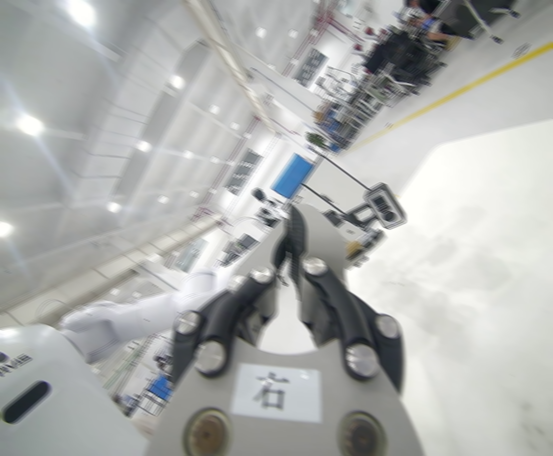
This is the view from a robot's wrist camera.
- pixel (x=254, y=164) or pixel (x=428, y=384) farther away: pixel (x=254, y=164)
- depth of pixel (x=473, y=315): 24 cm
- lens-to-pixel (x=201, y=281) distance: 54 cm
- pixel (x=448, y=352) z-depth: 24 cm
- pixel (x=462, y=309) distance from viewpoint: 26 cm
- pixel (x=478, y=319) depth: 23 cm
